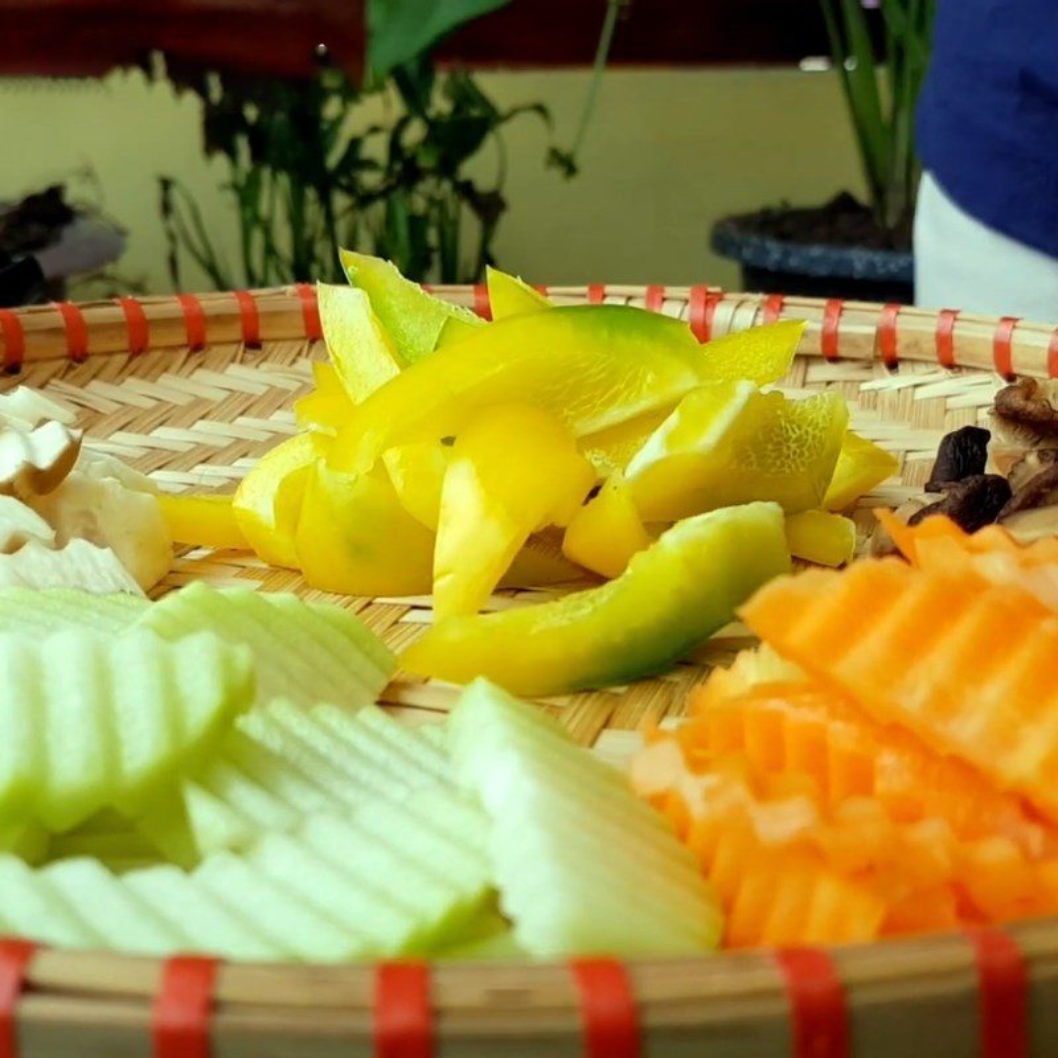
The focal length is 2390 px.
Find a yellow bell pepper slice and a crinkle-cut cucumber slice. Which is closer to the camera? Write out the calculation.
Yellow bell pepper slice: pixel (618, 612), depth ≈ 47.1 cm
Crinkle-cut cucumber slice: pixel (573, 841), depth ≈ 36.8 cm
Depths: 36.8 < 47.1
Answer: crinkle-cut cucumber slice
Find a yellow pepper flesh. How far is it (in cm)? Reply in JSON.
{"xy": [500, 500], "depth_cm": 48.3}
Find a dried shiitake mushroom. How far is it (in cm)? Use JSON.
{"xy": [970, 501], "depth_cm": 50.5}
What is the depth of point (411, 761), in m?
0.41
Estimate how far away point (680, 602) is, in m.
0.47
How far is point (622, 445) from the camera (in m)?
0.52
